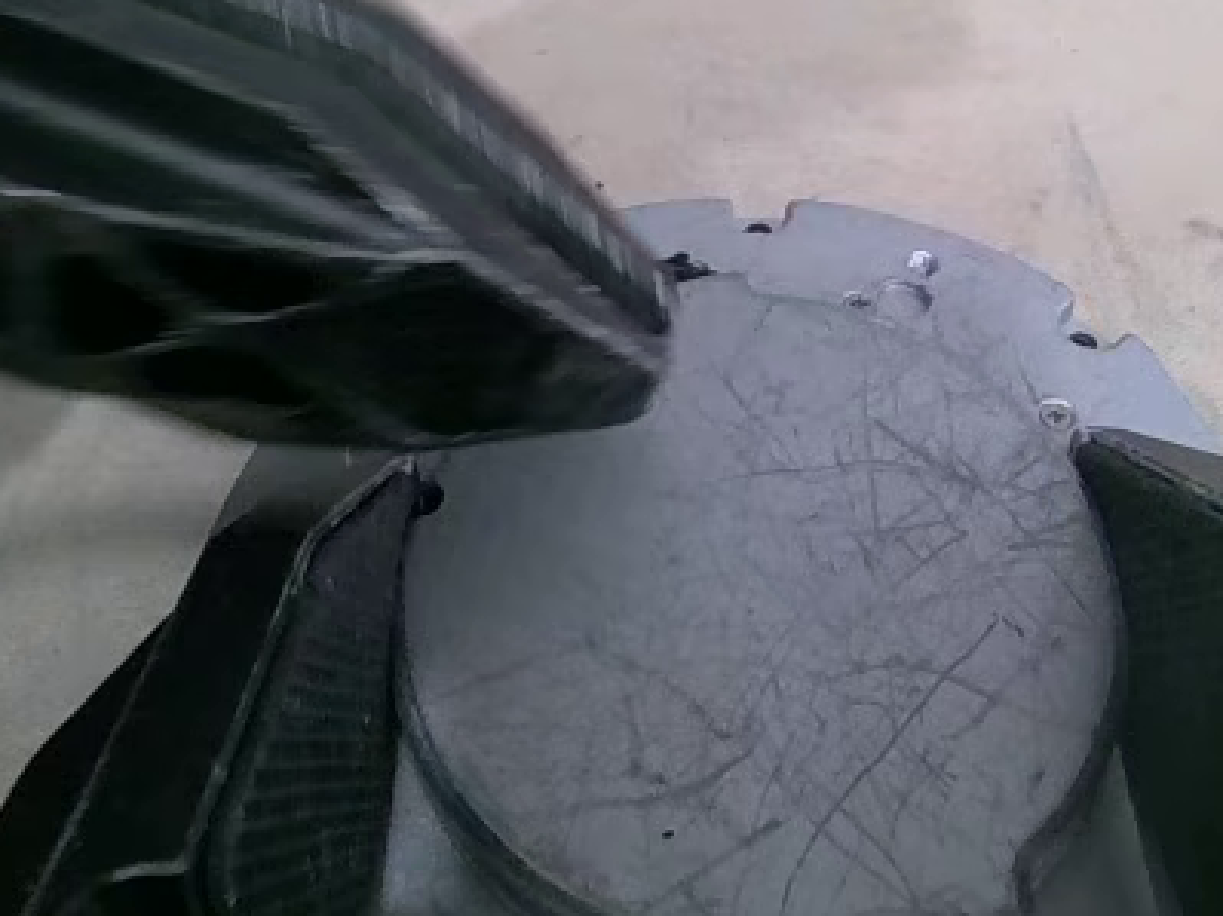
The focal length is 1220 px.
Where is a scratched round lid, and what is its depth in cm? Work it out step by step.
Location: (761, 654)
Opposite edges: (438, 477), (1108, 714)
Apparent span = √((1108 − 438)² + (714 − 477)²) = 711 px
Physical span ≈ 5.4 cm
Distance from the camera = focal length × physical span / apparent span = 1220 × 5.4 / 711 = 9.3 cm
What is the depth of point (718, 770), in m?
0.084
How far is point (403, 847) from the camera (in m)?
0.086
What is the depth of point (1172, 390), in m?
0.112
